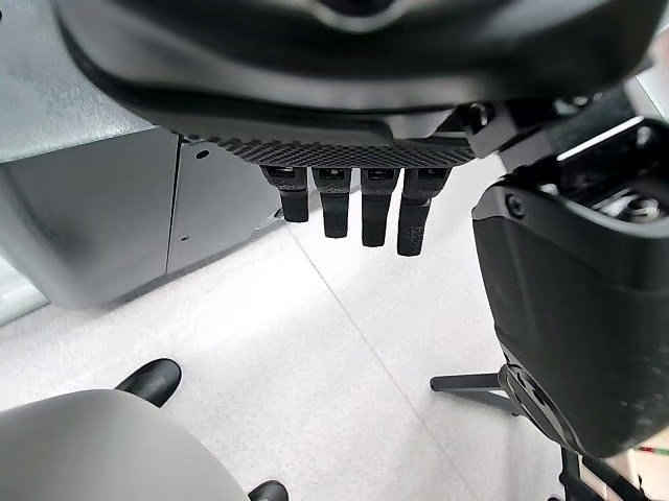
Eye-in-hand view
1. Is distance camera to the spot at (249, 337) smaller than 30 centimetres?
nope
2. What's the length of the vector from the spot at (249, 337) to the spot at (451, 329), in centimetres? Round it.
50 centimetres
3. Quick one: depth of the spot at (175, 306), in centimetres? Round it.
53 centimetres
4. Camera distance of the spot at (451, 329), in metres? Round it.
0.80 metres
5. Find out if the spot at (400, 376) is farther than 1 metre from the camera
nope
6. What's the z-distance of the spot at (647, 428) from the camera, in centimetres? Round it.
6 centimetres
